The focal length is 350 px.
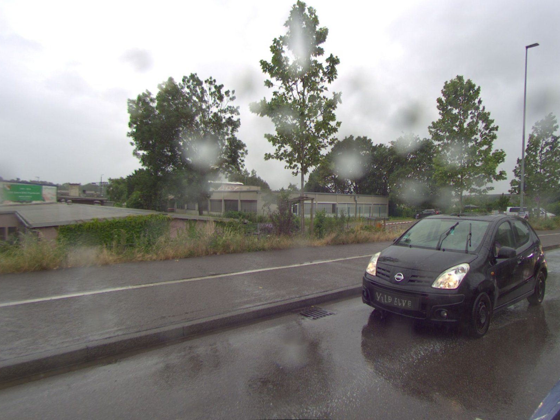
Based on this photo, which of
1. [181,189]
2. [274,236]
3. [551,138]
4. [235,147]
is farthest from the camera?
[235,147]

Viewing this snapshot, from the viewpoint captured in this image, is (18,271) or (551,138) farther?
(551,138)

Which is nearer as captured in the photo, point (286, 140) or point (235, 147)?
point (286, 140)

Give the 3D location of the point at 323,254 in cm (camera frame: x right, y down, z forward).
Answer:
(118, 116, 933)

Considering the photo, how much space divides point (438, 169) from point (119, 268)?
63.2ft

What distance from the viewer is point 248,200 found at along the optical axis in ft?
162

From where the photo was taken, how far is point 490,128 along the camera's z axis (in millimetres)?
19121

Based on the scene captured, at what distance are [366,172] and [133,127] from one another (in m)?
51.3

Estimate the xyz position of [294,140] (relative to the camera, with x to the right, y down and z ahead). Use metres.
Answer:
(0.49, -2.28, 11.70)

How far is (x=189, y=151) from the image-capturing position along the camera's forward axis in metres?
34.3

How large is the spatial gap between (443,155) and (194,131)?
2248 cm

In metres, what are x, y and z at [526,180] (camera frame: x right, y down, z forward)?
(19.48, -2.21, 26.63)

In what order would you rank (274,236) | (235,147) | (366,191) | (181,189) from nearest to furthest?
1. (274,236)
2. (181,189)
3. (235,147)
4. (366,191)

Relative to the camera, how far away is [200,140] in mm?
34345

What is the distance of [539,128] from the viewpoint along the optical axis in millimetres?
26669

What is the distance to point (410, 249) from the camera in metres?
4.69

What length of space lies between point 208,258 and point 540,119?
1161 inches

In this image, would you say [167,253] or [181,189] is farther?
[181,189]

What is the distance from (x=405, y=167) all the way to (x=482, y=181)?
44.4 m

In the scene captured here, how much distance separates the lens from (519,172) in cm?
2754

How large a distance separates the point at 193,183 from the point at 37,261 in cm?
2594

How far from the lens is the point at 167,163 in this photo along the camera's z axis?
33.1 meters

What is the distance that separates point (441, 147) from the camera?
20594 millimetres
